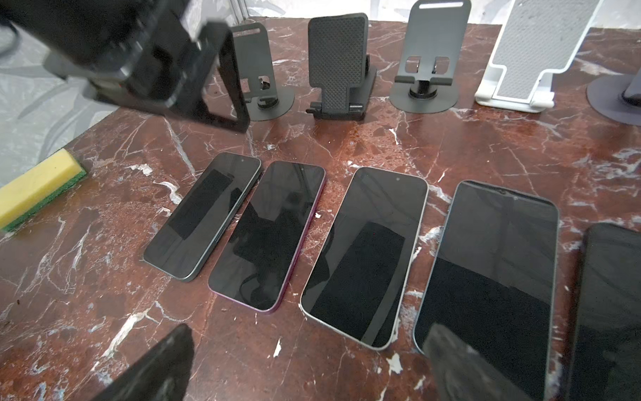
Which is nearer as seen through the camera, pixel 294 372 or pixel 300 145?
pixel 294 372

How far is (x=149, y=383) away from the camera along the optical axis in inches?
2.60

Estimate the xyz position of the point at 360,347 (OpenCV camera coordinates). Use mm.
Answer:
(28, 97, 171)

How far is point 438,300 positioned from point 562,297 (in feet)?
0.271

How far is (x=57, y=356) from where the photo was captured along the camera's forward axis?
19.4 cm

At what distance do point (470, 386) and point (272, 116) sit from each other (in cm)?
34.2

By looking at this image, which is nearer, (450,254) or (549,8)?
(450,254)

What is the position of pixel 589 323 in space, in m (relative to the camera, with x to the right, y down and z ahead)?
(0.166, 0.071, 0.158)

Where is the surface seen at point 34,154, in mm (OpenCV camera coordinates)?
(-552, -84, 425)

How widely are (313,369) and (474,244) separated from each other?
0.494 ft

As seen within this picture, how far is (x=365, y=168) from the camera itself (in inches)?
9.96

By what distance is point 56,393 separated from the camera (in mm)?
178

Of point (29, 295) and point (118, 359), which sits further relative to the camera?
point (29, 295)

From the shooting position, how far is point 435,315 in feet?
0.560

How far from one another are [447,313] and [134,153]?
438 millimetres

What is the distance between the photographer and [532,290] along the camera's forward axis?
0.171m

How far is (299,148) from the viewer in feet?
0.984

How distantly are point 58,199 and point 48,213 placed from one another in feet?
0.074

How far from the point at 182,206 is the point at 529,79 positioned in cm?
39.4

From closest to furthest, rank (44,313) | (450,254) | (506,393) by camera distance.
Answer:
(506,393)
(450,254)
(44,313)

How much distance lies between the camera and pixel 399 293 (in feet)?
0.597

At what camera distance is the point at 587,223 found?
0.653 feet

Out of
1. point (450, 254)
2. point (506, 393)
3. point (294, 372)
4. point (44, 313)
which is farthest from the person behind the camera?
point (44, 313)
